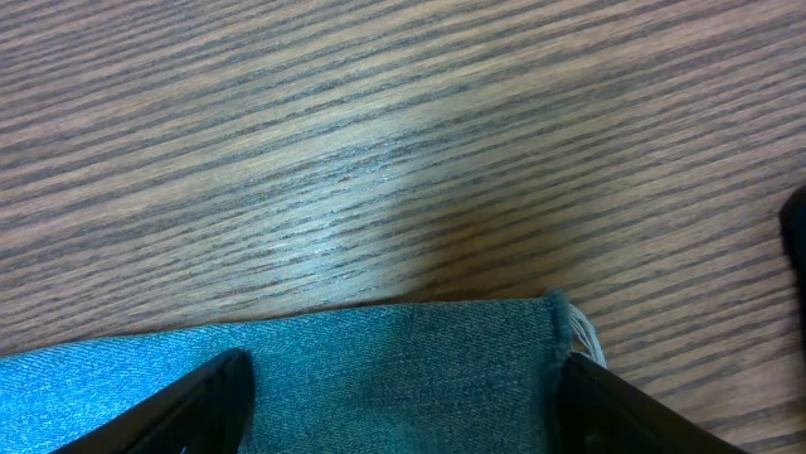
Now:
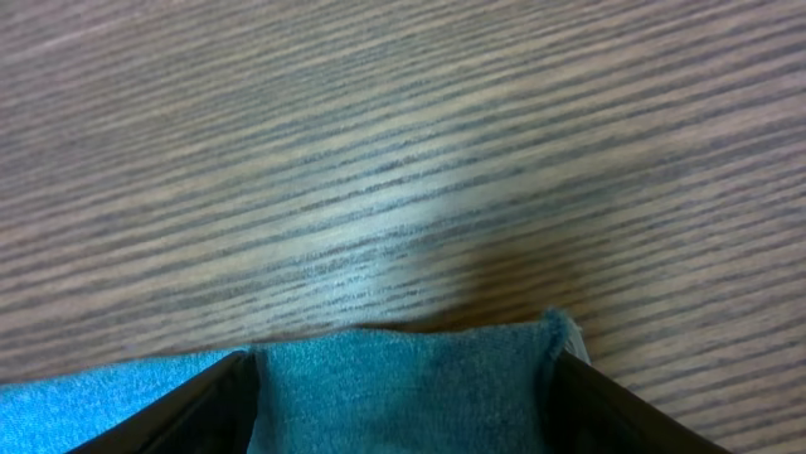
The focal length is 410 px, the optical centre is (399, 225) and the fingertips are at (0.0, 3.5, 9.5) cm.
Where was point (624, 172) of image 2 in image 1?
[570, 87]
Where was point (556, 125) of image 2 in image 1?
[501, 40]
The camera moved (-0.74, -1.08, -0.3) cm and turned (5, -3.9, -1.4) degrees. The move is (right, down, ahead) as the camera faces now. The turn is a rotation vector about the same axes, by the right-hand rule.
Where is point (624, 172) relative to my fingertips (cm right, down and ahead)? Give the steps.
Match in image 1: (570, 87)
Lens distortion: small
With the camera's turn undone = (570, 87) rotated by (-5, 3.9, 1.4) degrees = (602, 127)
Shift in y = 127 - 172 = -45 px
Pixels from centre = 127 - 225 = -98 px
Depth = (focal length · move down - pixels from centre · move ahead) / shift = (410 · (-1.08) - (-98) · (-0.3)) / (-45) = (-442.8 - 29.4) / (-45) = -472.2 / (-45) = 10.5 cm
Right of the camera = (x - centre x) · depth / focal length = (624 - 399) · 10.5 / 410 = 5.8 cm
Down from the camera = (y - centre y) · depth / focal length = (172 - 225) · 10.5 / 410 = -1.4 cm
Offset = (right, down, depth) - fingertips = (5.8, -1.4, 10.5) - (0.0, 3.5, 9.5) = (5.8, -4.9, 1.0) cm
Would the fingertips close on that exact spot? no
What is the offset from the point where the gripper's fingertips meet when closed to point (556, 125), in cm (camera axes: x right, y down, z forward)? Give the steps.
Match in image 1: (501, 40)
Lens distortion: small
With the camera's turn undone = (501, 40) rotated by (-5, 3.9, 1.4) degrees = (531, 81)
Shift in y = 81 - 125 = -44 px
Pixels from centre = 81 - 225 = -144 px
Depth = (focal length · move down - pixels from centre · move ahead) / shift = (410 · (-1.08) - (-144) · (-0.3)) / (-44) = (-442.8 - 43.2) / (-44) = -486 / (-44) = 11.0 cm
Right of the camera = (x - centre x) · depth / focal length = (556 - 399) · 11.0 / 410 = 4.2 cm
Down from the camera = (y - centre y) · depth / focal length = (125 - 225) · 11.0 / 410 = -2.7 cm
Offset = (right, down, depth) - fingertips = (4.2, -2.7, 11.0) - (0.0, 3.5, 9.5) = (4.2, -6.2, 1.5) cm
Would the fingertips close on that exact spot? no
